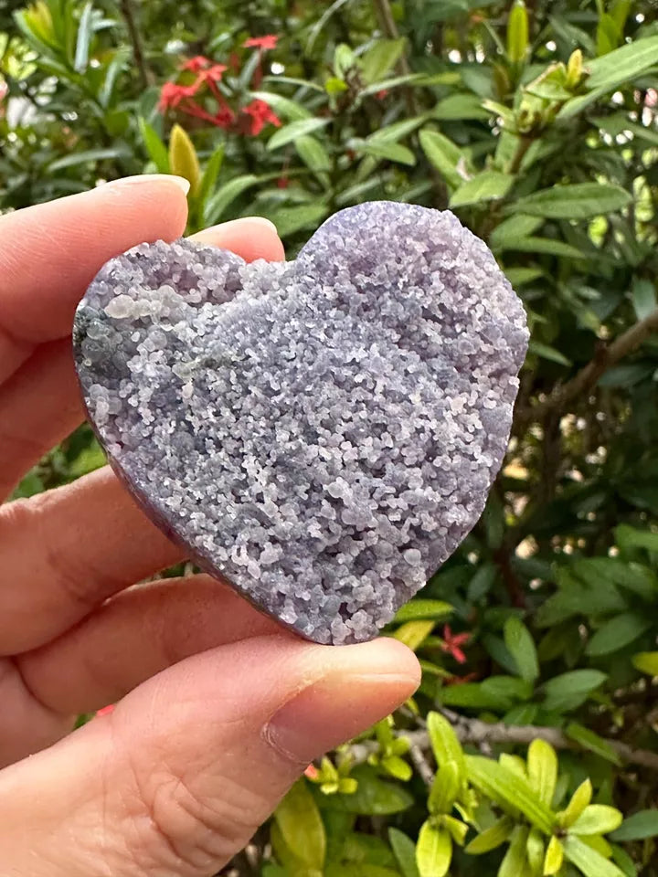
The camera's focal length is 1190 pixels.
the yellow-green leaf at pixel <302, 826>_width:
15 mm
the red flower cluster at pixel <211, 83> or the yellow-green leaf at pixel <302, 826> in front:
The yellow-green leaf
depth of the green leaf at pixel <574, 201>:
431 mm
